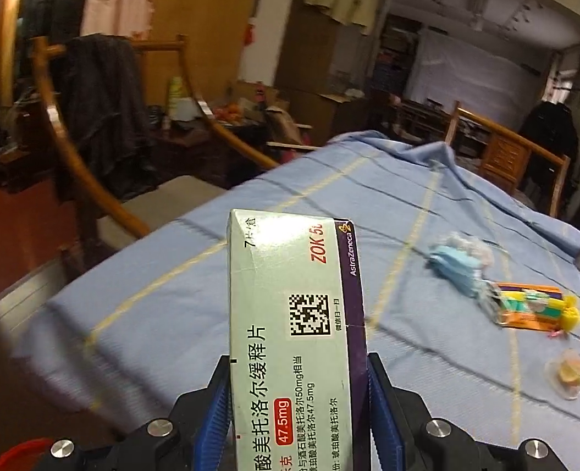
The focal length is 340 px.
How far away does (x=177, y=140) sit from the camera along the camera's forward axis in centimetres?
168.7

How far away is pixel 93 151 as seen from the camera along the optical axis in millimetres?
735

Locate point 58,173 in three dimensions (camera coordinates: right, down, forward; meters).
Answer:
(-0.615, -0.185, 0.741)

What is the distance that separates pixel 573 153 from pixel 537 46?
278.8 cm

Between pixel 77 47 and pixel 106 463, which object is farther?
pixel 77 47

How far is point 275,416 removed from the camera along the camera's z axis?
88mm

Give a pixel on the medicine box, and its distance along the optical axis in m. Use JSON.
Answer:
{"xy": [297, 344], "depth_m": 0.098}

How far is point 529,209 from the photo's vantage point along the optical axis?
72.9 centimetres

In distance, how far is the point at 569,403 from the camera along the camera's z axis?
0.741ft

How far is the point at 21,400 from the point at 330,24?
2.723 meters

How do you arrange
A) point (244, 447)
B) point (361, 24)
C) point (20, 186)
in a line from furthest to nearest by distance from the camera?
point (20, 186), point (361, 24), point (244, 447)

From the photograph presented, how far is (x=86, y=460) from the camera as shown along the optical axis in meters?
0.059

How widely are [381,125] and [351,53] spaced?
1.103 metres

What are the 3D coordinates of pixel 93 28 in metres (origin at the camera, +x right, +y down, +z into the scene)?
(-0.912, -1.001, 1.171)

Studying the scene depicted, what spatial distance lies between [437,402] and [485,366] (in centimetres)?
8.0

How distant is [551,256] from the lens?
558 millimetres

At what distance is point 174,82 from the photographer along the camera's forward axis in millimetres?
1859

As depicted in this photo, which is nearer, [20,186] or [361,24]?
[361,24]
